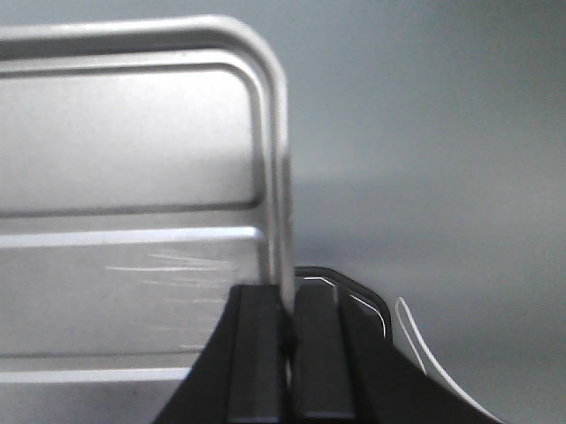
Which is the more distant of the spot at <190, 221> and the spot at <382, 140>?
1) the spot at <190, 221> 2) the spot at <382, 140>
2
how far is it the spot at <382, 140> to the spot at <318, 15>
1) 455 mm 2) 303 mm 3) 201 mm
2
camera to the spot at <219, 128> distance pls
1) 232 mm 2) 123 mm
2
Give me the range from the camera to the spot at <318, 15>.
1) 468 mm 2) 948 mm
2
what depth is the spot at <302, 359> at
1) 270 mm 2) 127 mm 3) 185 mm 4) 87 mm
4
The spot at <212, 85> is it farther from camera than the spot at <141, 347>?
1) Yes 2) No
2
